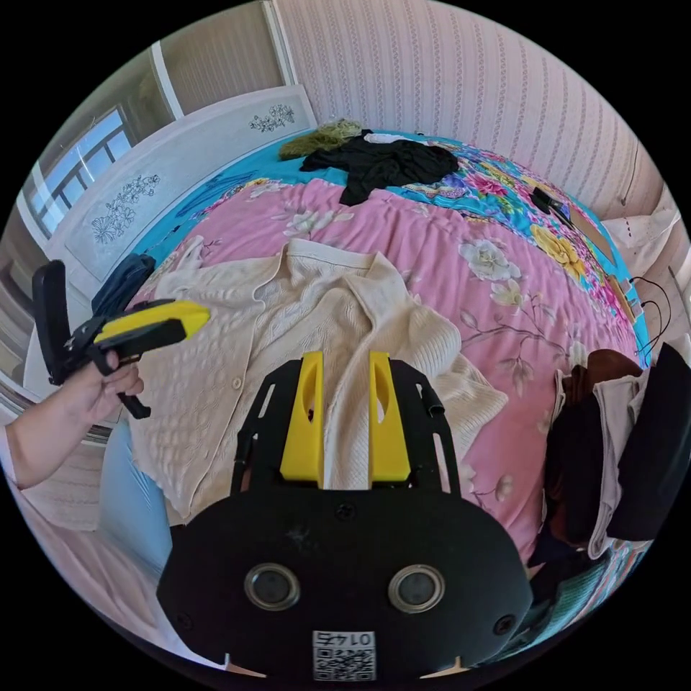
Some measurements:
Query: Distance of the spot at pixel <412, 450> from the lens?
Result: 6.5cm
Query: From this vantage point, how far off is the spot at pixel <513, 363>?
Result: 22.8cm
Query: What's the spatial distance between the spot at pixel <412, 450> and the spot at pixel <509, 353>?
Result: 26.8cm
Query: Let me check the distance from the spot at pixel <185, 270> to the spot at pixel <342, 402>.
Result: 44.0cm
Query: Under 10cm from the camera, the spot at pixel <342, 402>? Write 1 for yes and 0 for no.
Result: 0
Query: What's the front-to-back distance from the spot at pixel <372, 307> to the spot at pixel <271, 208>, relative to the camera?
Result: 17.6cm
